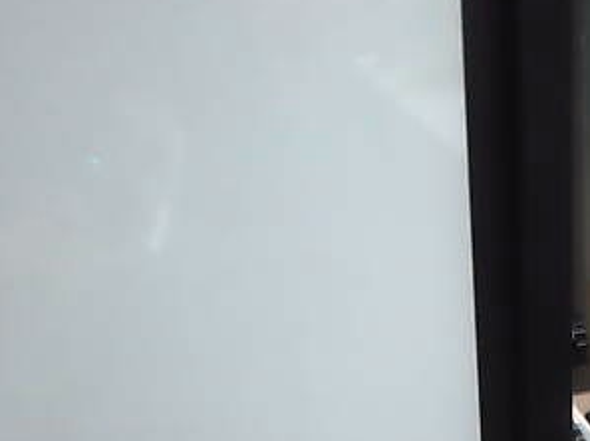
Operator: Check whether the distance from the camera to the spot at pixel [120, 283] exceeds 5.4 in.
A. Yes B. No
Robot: A.
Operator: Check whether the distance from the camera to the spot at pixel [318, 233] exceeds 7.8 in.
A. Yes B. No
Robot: A.
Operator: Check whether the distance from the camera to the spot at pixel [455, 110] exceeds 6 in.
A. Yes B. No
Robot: A.
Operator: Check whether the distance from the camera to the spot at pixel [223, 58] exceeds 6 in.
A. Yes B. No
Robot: A.
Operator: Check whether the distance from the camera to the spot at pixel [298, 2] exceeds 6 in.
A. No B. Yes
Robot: B.
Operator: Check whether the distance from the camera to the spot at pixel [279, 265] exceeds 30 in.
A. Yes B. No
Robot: B.
